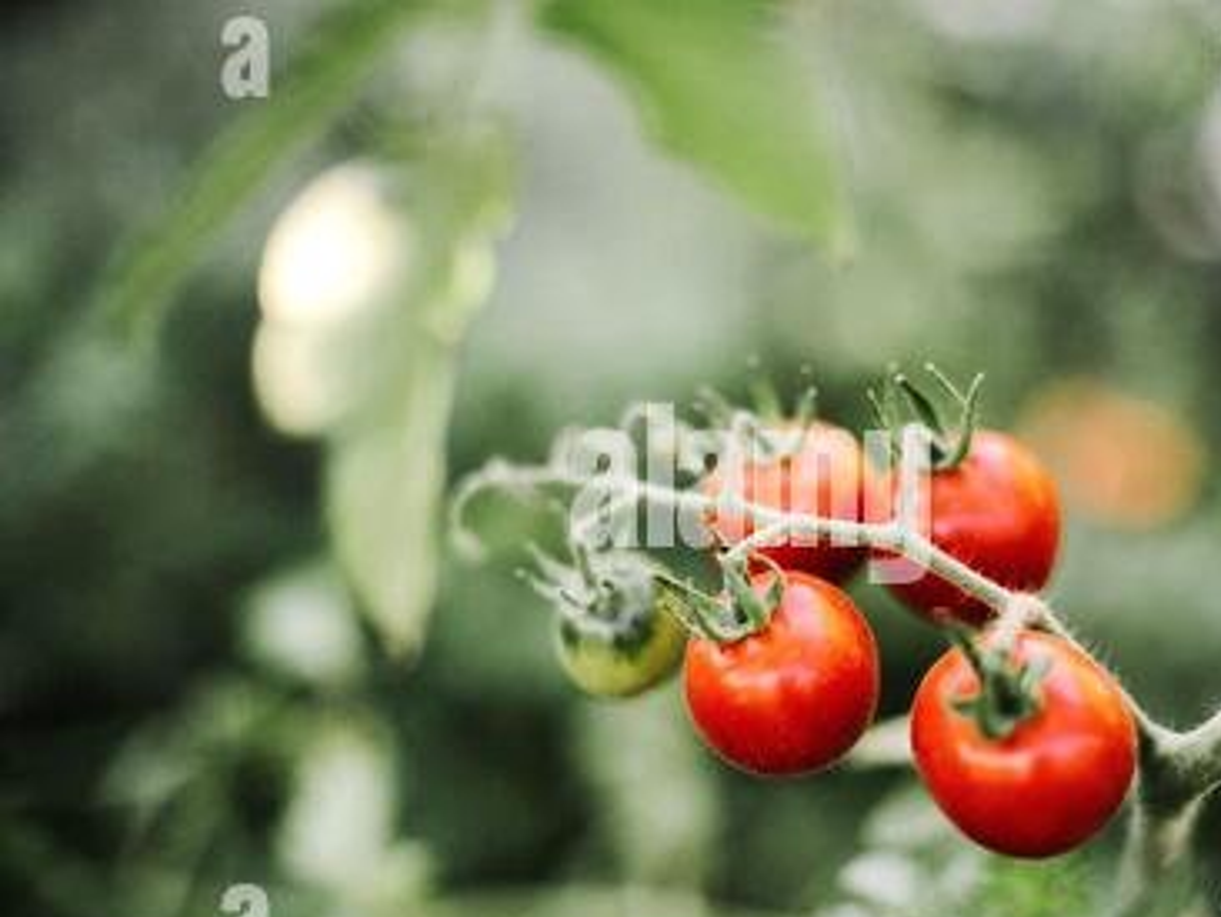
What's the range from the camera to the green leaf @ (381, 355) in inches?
Around 14.8 inches.
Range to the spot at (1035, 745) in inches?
Around 12.1 inches.
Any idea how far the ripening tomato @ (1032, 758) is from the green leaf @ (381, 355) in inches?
Around 5.3 inches.
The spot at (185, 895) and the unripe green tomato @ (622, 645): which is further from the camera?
The spot at (185, 895).
